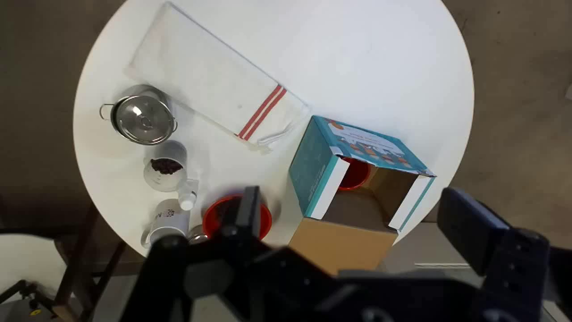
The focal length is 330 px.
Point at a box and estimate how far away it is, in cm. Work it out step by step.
Location: (354, 220)
Edge pixels: (292, 160), (400, 229)
Span in the image = sqrt((400 - 292)**2 + (229 - 160)**2) = 128 px
True span ~ 28.6 cm
Distance from the camera = focal length * true span / span in the image = 330 * 28.6 / 128 = 73.7 cm
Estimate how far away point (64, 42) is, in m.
1.264
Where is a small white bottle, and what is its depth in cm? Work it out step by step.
Location: (187, 189)
Edge pixels: (184, 209), (189, 178)
Span in the image = sqrt((189 - 184)**2 + (209 - 178)**2) = 31 px
True span ~ 7.4 cm
Distance from the camera = focal length * true span / span in the image = 330 * 7.4 / 31 = 78.8 cm
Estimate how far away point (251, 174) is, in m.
0.783
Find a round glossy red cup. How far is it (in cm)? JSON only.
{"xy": [211, 219], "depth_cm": 78.7}
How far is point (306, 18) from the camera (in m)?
0.616
